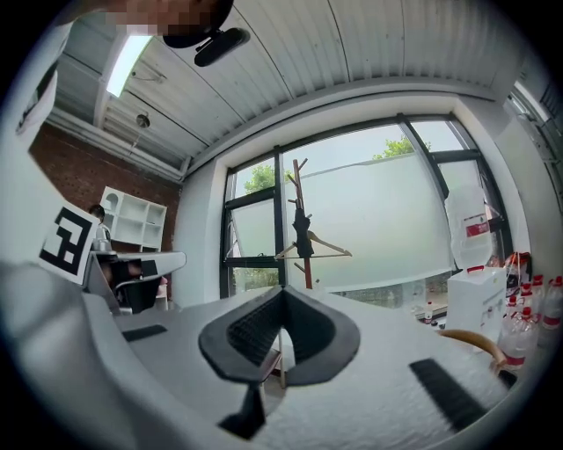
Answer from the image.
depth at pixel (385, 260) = 37.8 inches
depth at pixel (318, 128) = 55.8 inches
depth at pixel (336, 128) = 54.5 inches
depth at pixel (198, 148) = 76.7 inches
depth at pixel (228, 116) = 57.3 inches
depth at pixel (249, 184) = 77.9 inches
